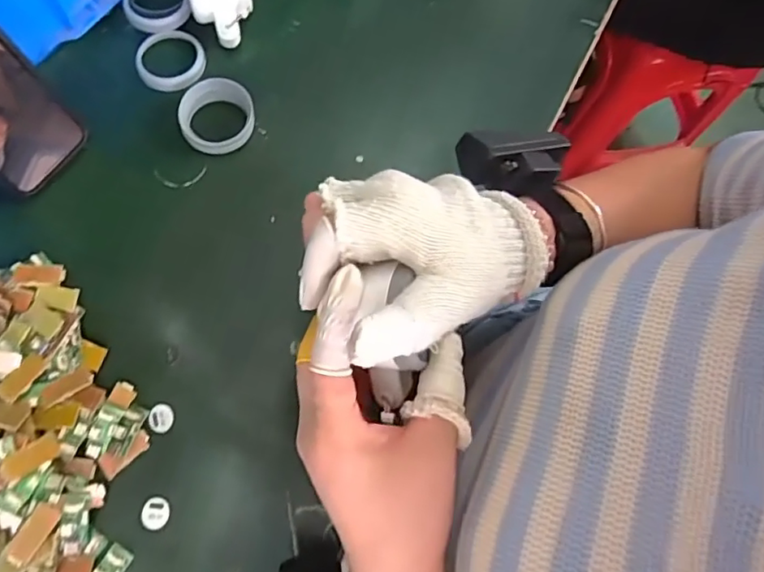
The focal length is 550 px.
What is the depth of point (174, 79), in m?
0.467
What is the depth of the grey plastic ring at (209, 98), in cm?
44.2
